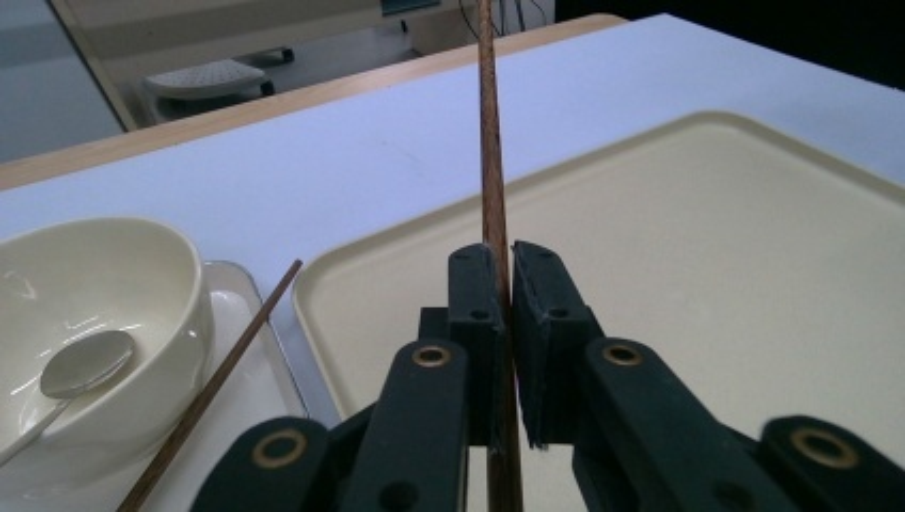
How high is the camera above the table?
20.3 cm
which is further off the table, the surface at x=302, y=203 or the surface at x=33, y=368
the surface at x=33, y=368
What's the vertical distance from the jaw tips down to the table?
11.8 cm
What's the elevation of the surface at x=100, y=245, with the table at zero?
5.7 cm
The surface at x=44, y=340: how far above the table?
2.7 cm
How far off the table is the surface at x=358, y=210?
0.0 cm
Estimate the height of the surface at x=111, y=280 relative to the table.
4.0 cm
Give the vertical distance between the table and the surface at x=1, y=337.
3.7 cm
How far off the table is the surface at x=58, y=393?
2.7 cm
